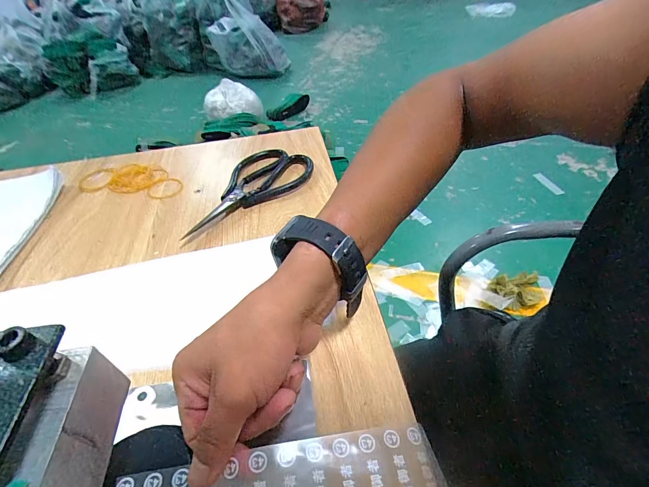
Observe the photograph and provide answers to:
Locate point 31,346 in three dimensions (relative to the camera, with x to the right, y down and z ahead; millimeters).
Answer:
(-117, 41, 138)

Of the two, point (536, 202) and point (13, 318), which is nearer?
point (13, 318)

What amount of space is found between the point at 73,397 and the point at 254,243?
0.699 ft

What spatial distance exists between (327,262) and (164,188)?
32.3 centimetres

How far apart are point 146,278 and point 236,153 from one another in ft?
0.833

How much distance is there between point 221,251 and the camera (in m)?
0.340

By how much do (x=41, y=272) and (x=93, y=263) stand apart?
50 mm

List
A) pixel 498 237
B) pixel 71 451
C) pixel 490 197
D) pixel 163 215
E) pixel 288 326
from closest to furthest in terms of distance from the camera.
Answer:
pixel 71 451
pixel 288 326
pixel 163 215
pixel 498 237
pixel 490 197

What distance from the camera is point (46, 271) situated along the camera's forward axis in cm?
35.4

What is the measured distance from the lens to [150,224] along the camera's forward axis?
1.282ft

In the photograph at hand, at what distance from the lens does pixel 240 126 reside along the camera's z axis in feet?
6.858

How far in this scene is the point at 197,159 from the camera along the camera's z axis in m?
0.493

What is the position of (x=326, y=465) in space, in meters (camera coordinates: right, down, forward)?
(0.001, 0.127, 0.196)

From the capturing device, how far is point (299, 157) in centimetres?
45.9

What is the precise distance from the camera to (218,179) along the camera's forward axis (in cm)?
45.3

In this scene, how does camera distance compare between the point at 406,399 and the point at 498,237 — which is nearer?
the point at 406,399

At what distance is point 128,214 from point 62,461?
32.4cm

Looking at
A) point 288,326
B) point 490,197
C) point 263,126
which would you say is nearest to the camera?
point 288,326

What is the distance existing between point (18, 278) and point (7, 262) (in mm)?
28

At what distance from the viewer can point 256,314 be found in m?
0.195

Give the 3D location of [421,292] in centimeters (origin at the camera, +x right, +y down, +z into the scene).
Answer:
(35.7, 17.8, 126.2)

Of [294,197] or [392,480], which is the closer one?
[392,480]

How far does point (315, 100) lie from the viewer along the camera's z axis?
2.725 m
